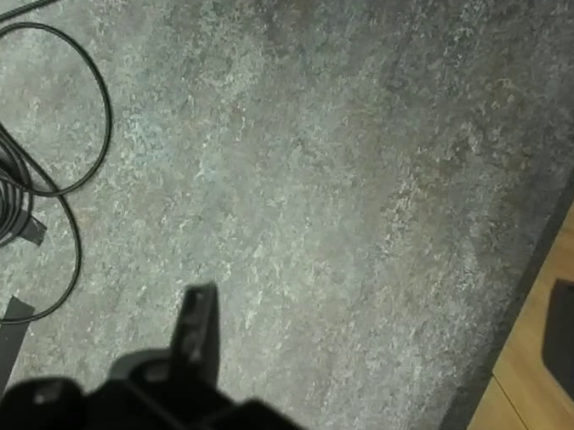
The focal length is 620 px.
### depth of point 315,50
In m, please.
1.035 m.

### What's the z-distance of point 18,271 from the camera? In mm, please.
1137 mm.

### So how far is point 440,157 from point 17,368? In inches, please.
34.1 in.

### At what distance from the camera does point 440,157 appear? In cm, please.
103.4 cm.

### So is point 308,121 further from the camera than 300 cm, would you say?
Nope.

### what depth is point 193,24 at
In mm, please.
1051 mm.

